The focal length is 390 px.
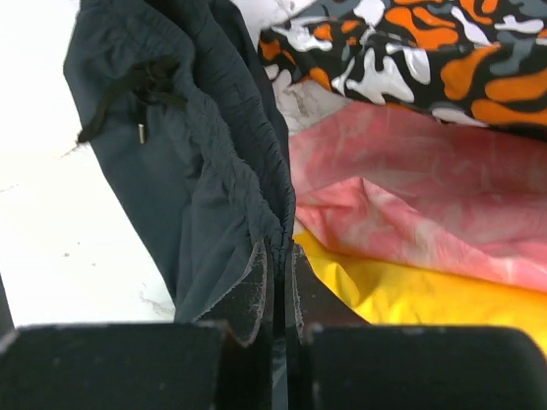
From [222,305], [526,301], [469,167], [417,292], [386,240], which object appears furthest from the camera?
[469,167]

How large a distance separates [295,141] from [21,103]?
0.250m

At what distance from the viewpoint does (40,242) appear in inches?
12.92

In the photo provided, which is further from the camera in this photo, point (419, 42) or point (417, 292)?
point (419, 42)

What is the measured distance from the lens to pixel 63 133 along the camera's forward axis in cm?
33.0

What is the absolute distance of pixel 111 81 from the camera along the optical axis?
30.3 cm

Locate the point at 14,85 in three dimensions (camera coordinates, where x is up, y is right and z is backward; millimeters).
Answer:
(97, -210, -314)

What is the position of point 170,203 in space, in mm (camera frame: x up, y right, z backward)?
(2, -84, -320)

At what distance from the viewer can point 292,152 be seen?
1.345ft

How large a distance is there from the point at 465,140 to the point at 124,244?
1.252 ft

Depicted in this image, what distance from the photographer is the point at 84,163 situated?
337 millimetres

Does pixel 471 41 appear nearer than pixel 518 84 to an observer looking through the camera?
No

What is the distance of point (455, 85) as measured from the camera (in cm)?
20.5

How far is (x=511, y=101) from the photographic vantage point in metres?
0.188

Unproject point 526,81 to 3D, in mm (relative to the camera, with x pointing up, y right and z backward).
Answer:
(59, 120, -176)

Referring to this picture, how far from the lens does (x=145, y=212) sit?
1.082 feet

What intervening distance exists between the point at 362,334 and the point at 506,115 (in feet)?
0.682

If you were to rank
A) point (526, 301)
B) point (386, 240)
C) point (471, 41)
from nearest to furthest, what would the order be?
1. point (526, 301)
2. point (386, 240)
3. point (471, 41)

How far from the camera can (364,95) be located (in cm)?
26.4

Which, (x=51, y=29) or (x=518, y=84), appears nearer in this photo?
(x=518, y=84)

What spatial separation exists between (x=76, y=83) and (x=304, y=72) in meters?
0.183

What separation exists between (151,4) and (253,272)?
24.8 centimetres

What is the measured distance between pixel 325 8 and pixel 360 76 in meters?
0.154
